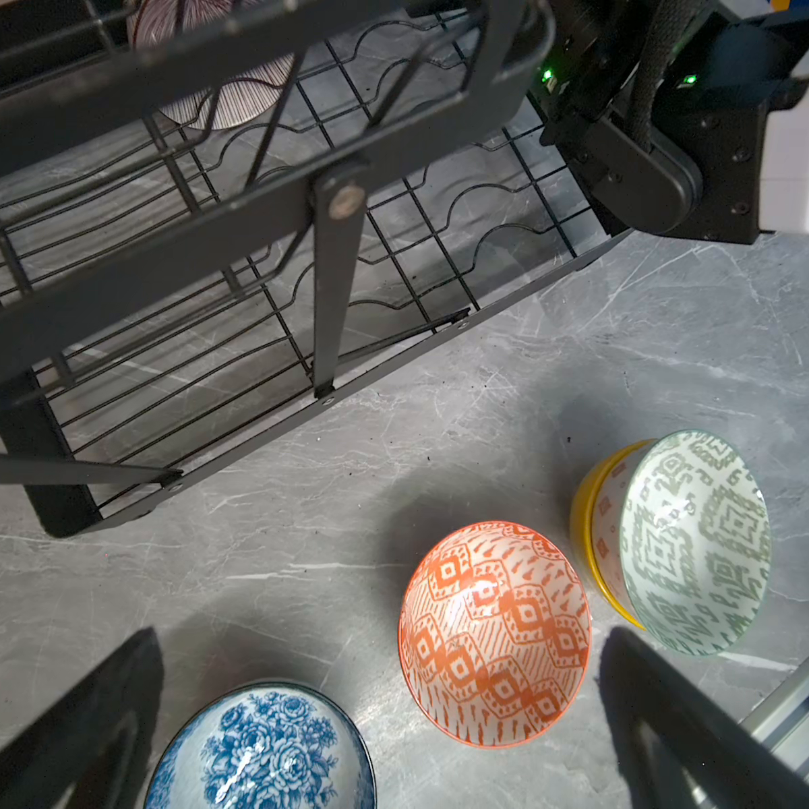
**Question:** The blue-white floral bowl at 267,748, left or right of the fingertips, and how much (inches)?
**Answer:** The left-right offset of the blue-white floral bowl at 267,748 with respect to the end effector is 2.8 inches to the left.

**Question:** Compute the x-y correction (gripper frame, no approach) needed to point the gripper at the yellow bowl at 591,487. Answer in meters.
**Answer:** Aligning the claw with the yellow bowl at 591,487 in the gripper's own frame takes 0.132 meters to the right and 0.086 meters down.

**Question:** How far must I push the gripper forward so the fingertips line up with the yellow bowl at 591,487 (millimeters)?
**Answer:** The yellow bowl at 591,487 lies ahead of the gripper tips, along the gripper axis, by 166 millimeters.

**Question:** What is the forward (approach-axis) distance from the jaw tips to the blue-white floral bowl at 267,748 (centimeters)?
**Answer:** Looking down the gripper's axis, the fingertips are behind the blue-white floral bowl at 267,748 by 9.9 centimeters.

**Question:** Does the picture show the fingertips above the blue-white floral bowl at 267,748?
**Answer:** Yes.

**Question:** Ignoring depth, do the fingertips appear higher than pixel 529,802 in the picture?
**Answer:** Yes.

